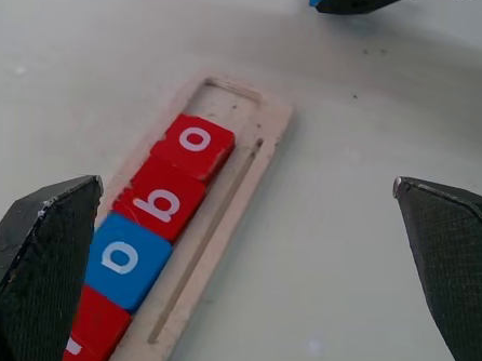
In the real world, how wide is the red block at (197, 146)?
0.032 meters
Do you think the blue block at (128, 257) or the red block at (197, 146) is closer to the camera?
The blue block
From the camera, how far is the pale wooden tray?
0.227 meters
